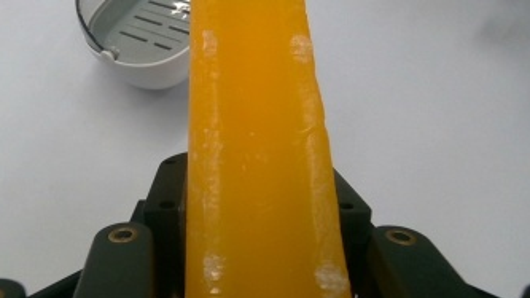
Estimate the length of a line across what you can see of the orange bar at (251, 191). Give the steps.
True size: about 3.3 cm
Opposite edges: (188, 191), (335, 191)
Size in the image = 335 - 188 = 147 px
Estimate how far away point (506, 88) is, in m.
0.271
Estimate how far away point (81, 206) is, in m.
0.225
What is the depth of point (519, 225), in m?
0.238
